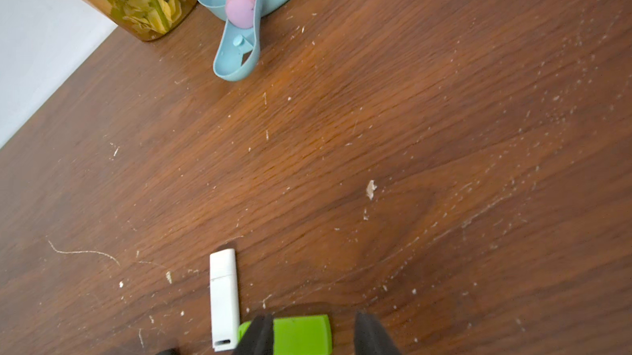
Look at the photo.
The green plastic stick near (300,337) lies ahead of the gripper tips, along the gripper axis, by 3.3 cm.
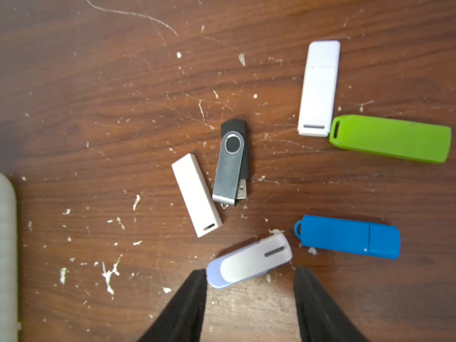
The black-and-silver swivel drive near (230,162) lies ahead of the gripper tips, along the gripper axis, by 6.2 cm.
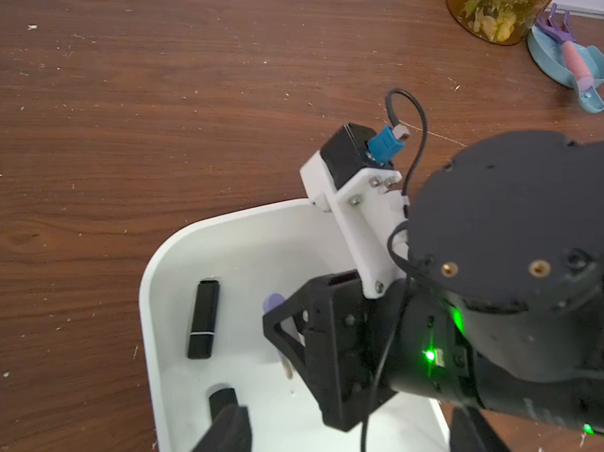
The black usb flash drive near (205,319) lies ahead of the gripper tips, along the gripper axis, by 15.2 cm.
